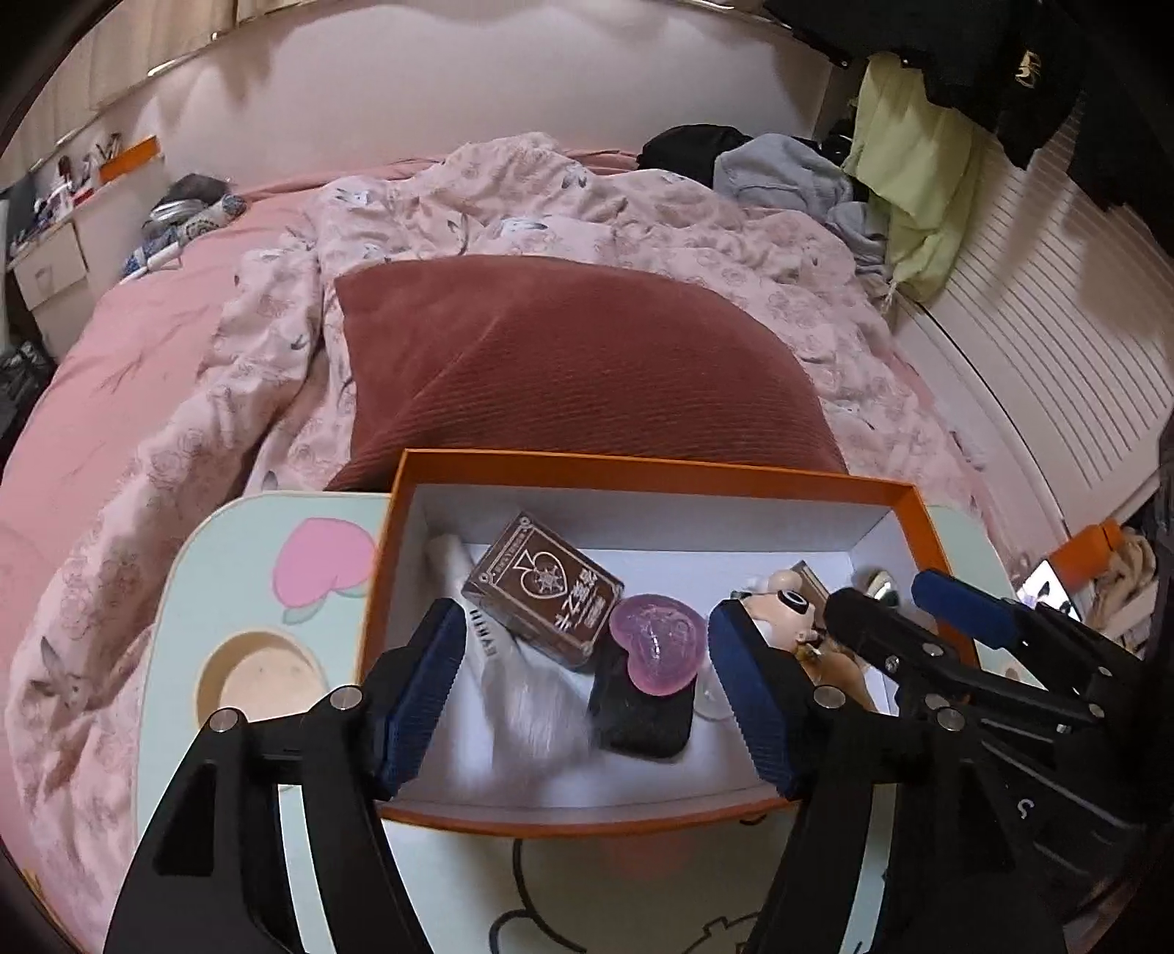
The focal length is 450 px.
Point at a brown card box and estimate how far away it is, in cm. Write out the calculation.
Pixel: (544, 595)
Edge pixels: (487, 550), (601, 633)
Size in the image = √((601 − 487)² + (633 − 550)²) = 141 px
Physical size ≈ 5.5 cm
Depth = focal length × physical size ÷ size in the image = 450 × 5.5 ÷ 141 = 17.6 cm
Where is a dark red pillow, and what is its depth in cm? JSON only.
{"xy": [558, 368], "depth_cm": 21.8}
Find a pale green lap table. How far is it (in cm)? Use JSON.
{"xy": [221, 588], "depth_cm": 17.5}
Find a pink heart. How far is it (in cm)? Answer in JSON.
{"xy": [657, 650], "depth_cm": 15.2}
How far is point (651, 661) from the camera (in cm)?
15.0
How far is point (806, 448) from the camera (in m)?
0.25
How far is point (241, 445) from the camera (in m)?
0.32
